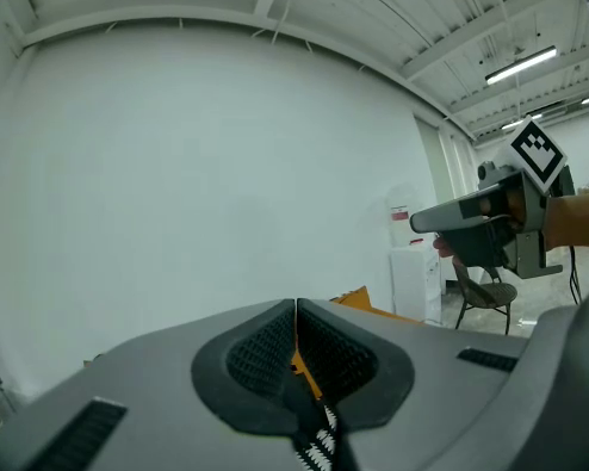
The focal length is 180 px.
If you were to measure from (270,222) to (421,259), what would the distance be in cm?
125.0

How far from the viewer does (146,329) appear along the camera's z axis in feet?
2.55

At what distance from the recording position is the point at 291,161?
1.20 meters

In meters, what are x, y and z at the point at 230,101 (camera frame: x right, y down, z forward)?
(-0.448, -0.907, 1.002)

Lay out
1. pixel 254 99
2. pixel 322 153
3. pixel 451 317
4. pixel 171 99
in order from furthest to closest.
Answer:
pixel 451 317 > pixel 322 153 > pixel 254 99 > pixel 171 99

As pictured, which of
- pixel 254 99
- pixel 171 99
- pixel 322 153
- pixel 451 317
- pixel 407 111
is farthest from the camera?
pixel 407 111

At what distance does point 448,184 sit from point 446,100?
1888mm

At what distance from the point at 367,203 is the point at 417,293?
92.6 cm

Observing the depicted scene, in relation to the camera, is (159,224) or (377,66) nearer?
(159,224)

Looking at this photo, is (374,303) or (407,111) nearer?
(374,303)

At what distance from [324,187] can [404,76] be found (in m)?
2.36

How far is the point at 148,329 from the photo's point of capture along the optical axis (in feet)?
2.58

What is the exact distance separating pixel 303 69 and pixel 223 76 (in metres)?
0.79

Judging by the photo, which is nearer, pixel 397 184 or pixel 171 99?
pixel 171 99

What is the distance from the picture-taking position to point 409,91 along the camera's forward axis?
2.25 meters

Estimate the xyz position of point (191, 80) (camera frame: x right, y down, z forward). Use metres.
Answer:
(-0.724, -1.040, 0.870)

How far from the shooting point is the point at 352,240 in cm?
142.3

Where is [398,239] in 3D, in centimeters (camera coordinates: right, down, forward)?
(96.8, 5.1, 154.4)

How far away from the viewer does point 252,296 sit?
1.06m

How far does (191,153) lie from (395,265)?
6.062 ft

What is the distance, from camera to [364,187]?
59.36 inches

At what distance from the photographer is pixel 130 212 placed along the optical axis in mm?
767

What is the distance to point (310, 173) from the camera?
4.140ft
